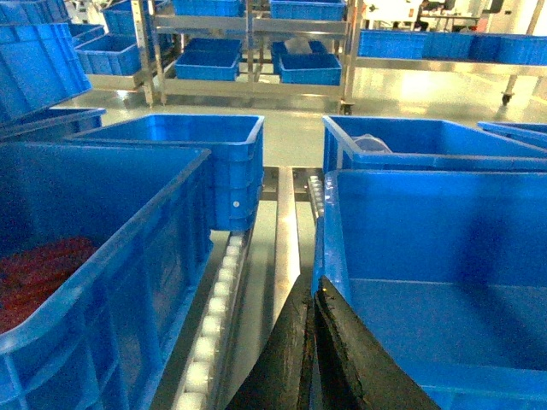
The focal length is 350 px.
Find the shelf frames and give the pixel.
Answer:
(256,26)

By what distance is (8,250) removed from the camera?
52.7cm

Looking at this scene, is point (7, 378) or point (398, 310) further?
point (398, 310)

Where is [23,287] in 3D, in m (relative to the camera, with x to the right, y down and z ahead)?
(-0.303, 0.088, 0.402)

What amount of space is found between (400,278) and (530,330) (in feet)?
0.522

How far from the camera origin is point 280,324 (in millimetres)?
77

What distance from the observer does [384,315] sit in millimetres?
431

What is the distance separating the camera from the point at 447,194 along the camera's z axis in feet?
1.427

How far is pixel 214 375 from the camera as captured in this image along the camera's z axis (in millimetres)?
353

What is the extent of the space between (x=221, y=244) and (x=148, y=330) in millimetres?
310

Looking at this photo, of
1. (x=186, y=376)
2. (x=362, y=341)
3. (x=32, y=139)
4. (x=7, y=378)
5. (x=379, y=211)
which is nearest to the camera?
(x=362, y=341)

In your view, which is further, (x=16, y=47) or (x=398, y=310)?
(x=16, y=47)

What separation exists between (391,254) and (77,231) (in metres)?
0.510

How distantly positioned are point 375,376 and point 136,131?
0.918 m

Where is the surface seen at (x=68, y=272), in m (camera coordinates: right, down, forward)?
(-0.270, 0.076, 0.436)

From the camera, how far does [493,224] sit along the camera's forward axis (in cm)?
44.8

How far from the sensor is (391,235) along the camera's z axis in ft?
1.519

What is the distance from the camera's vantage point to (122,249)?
0.241m
